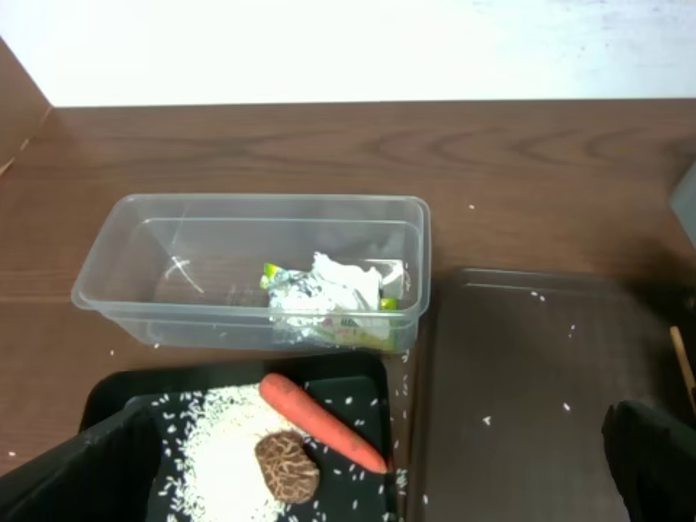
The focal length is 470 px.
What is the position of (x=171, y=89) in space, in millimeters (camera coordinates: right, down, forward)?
(-263, -258, 727)

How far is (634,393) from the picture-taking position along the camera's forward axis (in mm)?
413

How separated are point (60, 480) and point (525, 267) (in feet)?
1.635

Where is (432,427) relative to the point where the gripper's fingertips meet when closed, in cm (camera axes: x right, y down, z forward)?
(7.1, 11.7, 32.7)

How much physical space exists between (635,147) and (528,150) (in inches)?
5.53

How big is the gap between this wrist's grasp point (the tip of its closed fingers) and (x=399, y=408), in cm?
35.8

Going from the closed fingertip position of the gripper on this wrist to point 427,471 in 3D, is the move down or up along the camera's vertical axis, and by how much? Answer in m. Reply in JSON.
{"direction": "down", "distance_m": 0.148}

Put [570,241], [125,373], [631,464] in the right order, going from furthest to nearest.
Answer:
[570,241], [125,373], [631,464]

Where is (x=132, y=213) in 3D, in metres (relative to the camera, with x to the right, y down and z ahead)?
(-0.221, -0.049, 0.502)

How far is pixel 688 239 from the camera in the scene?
503 millimetres

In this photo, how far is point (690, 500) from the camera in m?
0.068

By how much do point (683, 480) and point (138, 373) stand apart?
47.1 cm

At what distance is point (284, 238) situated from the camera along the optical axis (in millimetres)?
523

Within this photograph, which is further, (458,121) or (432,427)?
(458,121)

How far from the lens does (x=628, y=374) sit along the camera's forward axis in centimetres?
42.4

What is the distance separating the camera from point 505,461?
0.397 metres

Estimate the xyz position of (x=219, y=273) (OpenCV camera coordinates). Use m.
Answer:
(-0.145, 0.014, 0.549)

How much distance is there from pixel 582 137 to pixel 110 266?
58.9 cm

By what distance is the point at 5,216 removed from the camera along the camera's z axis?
650 mm

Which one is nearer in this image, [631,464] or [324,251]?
[631,464]

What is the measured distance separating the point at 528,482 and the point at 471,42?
0.526 meters

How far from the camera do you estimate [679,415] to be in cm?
39.7

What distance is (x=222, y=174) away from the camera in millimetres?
648

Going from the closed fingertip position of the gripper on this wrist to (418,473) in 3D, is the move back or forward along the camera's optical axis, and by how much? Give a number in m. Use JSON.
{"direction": "forward", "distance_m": 0.304}

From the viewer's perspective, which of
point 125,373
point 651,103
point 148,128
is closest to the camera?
point 125,373

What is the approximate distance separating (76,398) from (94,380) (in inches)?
0.87

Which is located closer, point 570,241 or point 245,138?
point 570,241
